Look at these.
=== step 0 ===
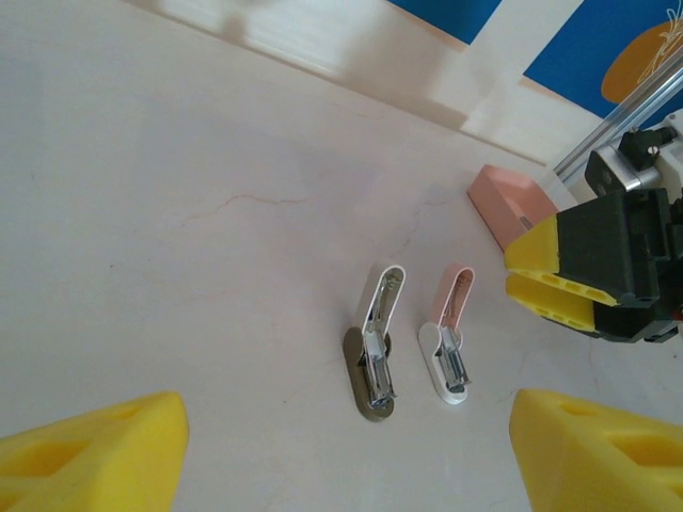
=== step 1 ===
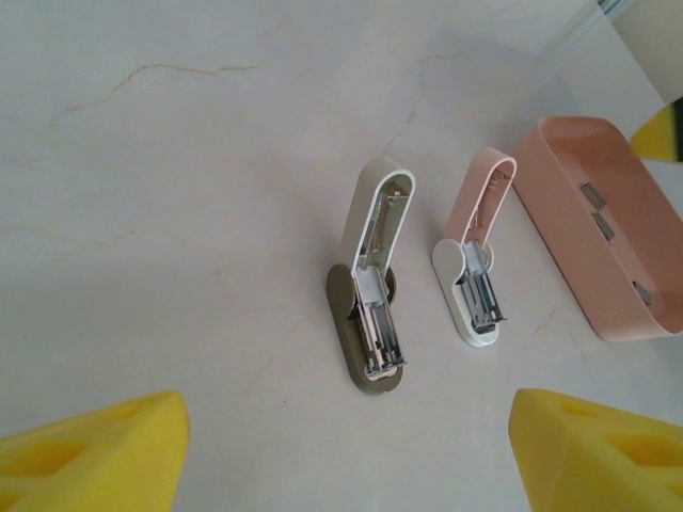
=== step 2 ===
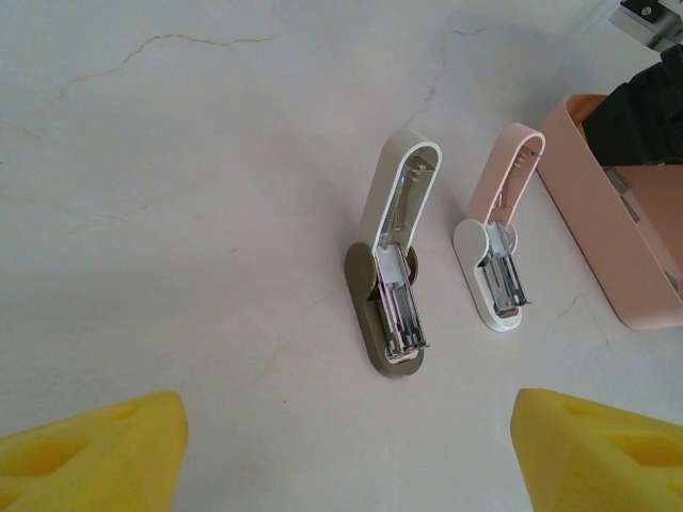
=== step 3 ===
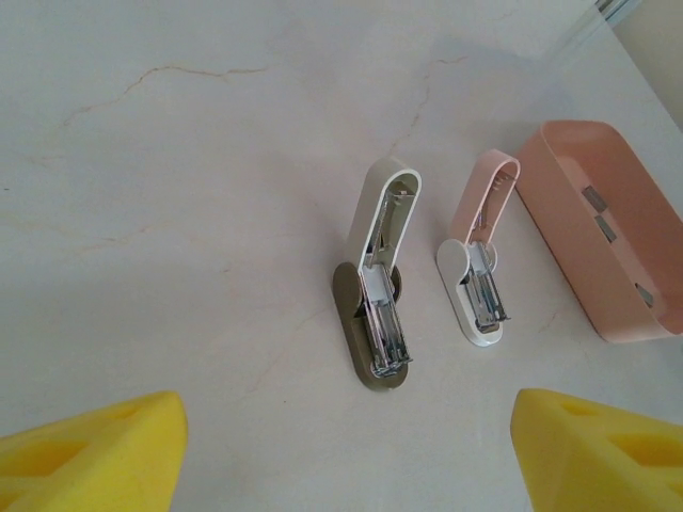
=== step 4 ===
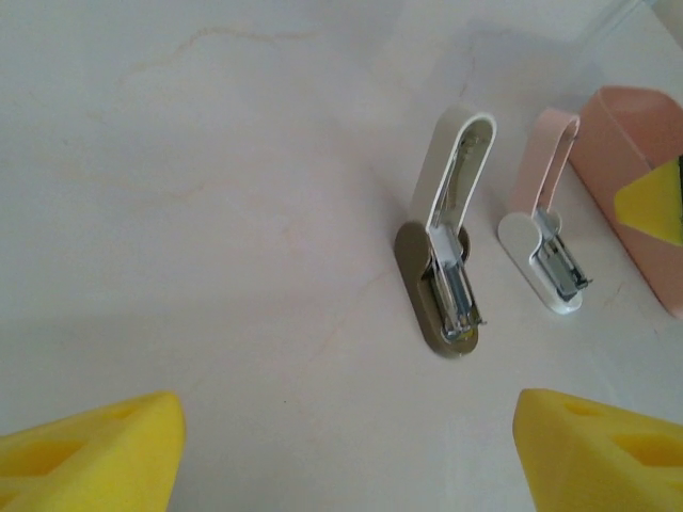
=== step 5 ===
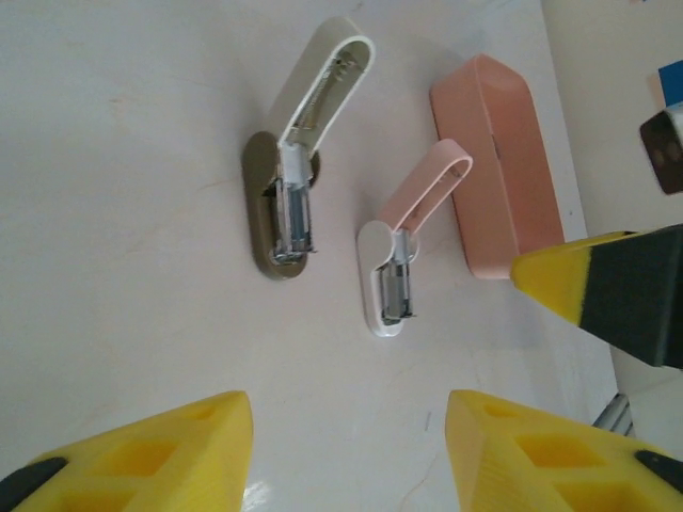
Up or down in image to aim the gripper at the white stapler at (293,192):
Up.
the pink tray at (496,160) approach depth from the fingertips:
9.3 inches.
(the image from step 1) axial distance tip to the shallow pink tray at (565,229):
8.5 inches.
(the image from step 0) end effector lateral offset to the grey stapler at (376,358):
0.9 inches right.
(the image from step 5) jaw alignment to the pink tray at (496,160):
4.3 inches right and 0.1 inches up.
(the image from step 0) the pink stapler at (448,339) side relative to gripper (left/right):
Right.
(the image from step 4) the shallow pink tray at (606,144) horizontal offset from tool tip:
7.3 inches right.
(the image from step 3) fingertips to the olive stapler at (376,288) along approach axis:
4.5 inches.
